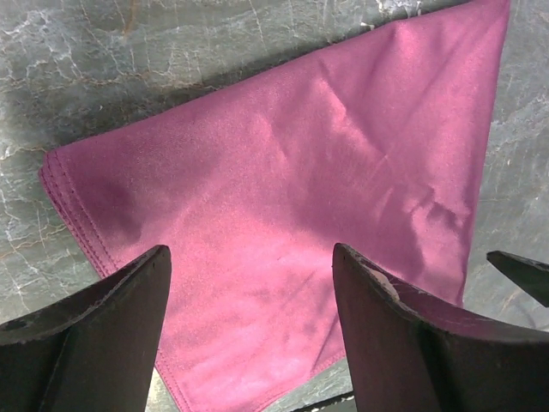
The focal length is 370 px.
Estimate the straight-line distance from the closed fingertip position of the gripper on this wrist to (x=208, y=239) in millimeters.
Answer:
46

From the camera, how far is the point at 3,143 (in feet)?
0.425

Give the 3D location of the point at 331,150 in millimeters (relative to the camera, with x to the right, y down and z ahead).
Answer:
(30, -30, 200)

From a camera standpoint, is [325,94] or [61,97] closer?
[61,97]

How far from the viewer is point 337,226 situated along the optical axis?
0.754 feet

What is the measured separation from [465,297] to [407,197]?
18.2 cm

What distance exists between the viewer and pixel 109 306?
8.4cm

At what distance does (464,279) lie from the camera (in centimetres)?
32.9

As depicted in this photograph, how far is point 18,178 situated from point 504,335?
0.522ft

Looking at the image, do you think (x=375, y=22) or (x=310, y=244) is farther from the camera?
(x=310, y=244)

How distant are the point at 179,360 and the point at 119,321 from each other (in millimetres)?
140

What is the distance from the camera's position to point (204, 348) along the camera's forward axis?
220 mm

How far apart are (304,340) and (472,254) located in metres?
0.177

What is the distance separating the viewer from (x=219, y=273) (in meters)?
0.200

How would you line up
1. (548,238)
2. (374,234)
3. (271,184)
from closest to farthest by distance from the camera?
(271,184) < (374,234) < (548,238)

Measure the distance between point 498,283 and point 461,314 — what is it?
36.8cm

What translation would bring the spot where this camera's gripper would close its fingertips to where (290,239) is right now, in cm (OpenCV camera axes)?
(1.9, 0.0, 6.5)

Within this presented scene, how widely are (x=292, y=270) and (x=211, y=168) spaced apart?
0.298ft

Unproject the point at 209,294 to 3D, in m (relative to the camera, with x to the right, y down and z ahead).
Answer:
(-0.036, 0.049, 0.204)

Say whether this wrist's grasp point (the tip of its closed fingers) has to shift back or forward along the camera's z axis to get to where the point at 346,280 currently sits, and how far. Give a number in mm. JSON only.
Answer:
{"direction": "back", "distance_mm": 21}

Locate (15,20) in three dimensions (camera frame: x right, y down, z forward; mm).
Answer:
(-86, -62, 117)

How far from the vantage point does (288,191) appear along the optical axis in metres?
0.198

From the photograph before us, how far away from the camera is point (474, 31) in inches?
8.24

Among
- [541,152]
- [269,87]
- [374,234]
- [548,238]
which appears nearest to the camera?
[269,87]

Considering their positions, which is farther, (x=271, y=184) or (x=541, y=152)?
(x=541, y=152)

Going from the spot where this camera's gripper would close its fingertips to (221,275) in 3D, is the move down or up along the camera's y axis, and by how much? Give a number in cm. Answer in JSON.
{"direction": "down", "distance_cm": 1.9}

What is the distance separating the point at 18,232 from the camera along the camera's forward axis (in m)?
0.145
